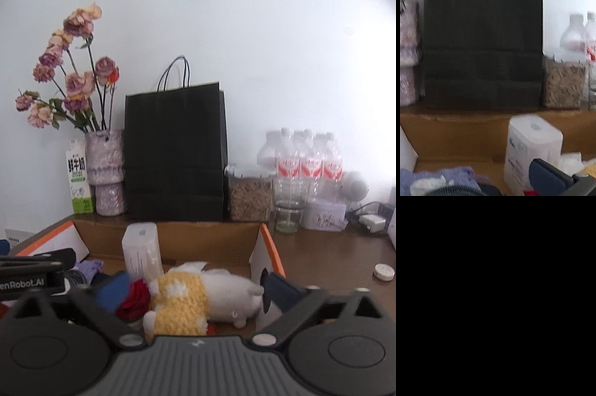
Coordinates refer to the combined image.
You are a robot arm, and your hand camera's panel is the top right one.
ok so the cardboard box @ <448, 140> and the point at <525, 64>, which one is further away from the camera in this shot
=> The point at <525, 64> is further away.
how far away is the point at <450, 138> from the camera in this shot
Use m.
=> Around 0.321 m.
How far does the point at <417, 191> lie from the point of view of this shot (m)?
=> Depth: 0.205 m.
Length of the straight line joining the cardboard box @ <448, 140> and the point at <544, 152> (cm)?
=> It comes to 14.4 cm.
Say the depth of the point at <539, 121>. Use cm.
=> I'd say 27.2 cm.
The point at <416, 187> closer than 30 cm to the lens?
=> yes
